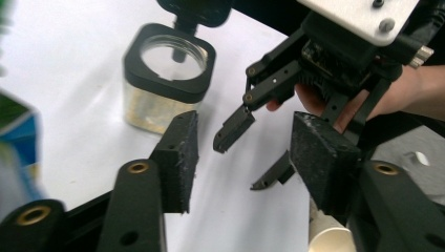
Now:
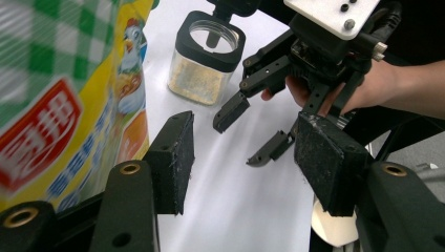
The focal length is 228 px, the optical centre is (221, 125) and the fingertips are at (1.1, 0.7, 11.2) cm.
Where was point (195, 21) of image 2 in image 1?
[149, 37]
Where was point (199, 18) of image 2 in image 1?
[155, 33]
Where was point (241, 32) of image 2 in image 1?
[211, 47]
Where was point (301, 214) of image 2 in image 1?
out of view
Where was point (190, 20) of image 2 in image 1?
[142, 37]
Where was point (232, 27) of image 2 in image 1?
[198, 42]
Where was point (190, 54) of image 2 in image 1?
[143, 84]
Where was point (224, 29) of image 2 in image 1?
[188, 45]
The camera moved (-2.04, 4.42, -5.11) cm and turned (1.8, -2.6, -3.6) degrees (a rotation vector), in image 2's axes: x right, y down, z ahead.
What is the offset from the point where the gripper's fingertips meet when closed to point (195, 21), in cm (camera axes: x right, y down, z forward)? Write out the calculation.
Match in image 1: (149, 37)
Lens distortion: small
With the camera's turn undone = (149, 37) rotated by (-1.8, 2.6, 3.6) degrees = (166, 42)
Disparity in x = 166 - 195 = -29 px
Pixels from centre = 166 - 221 = -55 px
Depth = (focal length * move right - pixels from centre * move ahead) / disparity = (228 * (-2.04) - (-55) * (-5.11)) / (-29) = (-465.12 - 281.05) / (-29) = -746.17 / (-29) = 25.7 cm
Right of the camera = (x - centre x) * depth / focal length = (195 - 221) * 25.7 / 228 = -2.9 cm
Down from the camera = (y - centre y) * depth / focal length = (21 - 125) * 25.7 / 228 = -11.7 cm
Offset = (right, down, depth) - fingertips = (-2.9, -11.7, 25.7) - (1.1, 0.7, 11.2) = (-4.0, -12.4, 14.5) cm
If I closed now, would that point be between the fingertips? no
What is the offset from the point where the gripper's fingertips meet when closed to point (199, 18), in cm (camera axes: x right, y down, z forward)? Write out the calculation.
Match in image 1: (155, 33)
Lens distortion: small
With the camera's turn undone = (155, 33) rotated by (-1.8, 2.6, 3.6) degrees = (172, 39)
Disparity in x = 172 - 199 = -27 px
Pixels from centre = 172 - 221 = -49 px
Depth = (focal length * move right - pixels from centre * move ahead) / disparity = (228 * (-2.04) - (-49) * (-5.11)) / (-27) = (-465.12 - 250.39) / (-27) = -715.51 / (-27) = 26.5 cm
Right of the camera = (x - centre x) * depth / focal length = (199 - 221) * 26.5 / 228 = -2.6 cm
Down from the camera = (y - centre y) * depth / focal length = (18 - 125) * 26.5 / 228 = -12.4 cm
Offset = (right, down, depth) - fingertips = (-2.6, -12.4, 26.5) - (1.1, 0.7, 11.2) = (-3.7, -13.1, 15.3) cm
If I closed now, would that point be between the fingertips? no
